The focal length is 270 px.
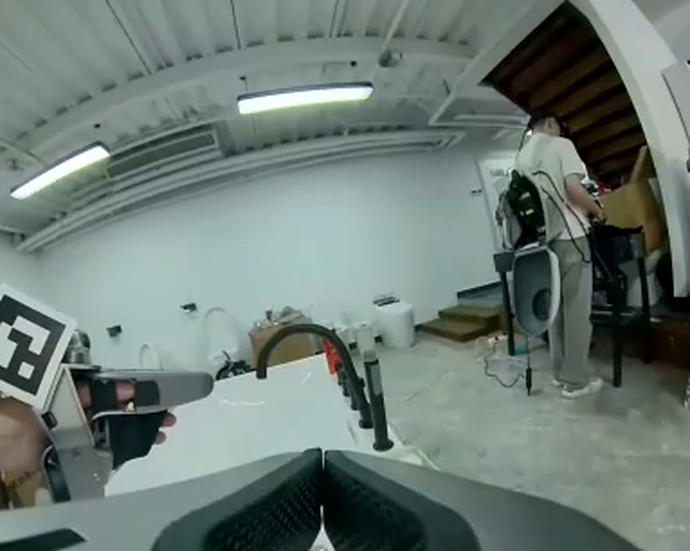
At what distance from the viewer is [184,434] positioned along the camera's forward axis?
0.98 meters

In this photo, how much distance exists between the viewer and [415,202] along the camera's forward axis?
511.1cm

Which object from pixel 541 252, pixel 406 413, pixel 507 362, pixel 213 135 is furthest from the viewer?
pixel 213 135

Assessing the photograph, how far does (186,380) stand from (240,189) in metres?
4.70

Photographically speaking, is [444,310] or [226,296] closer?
[226,296]

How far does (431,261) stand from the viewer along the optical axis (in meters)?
5.12

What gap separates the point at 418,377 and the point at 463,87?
161.81 inches

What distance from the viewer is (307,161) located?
450.7 centimetres

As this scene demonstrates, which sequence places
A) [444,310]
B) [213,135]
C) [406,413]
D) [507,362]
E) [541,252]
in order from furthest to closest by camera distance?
[444,310], [213,135], [507,362], [406,413], [541,252]

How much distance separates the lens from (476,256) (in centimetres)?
539.8

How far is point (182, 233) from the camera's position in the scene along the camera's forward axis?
4102mm

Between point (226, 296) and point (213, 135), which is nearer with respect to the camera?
point (213, 135)

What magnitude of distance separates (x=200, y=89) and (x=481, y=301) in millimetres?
5411

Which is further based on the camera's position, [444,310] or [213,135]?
[444,310]

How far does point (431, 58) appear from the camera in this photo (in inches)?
115.20

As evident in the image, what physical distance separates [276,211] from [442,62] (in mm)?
3292

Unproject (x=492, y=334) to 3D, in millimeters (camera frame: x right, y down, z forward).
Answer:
(2132, 805, 3648)

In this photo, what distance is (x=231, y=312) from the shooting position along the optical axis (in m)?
4.21

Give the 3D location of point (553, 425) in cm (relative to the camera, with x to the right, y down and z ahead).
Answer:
(145.6, 98.4, 146.9)

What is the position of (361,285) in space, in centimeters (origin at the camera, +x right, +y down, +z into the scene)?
(28.5, 16.9, 475.3)

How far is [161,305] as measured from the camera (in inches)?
155.28

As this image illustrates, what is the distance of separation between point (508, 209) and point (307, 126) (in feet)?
11.85

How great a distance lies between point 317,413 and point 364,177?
4.55 metres
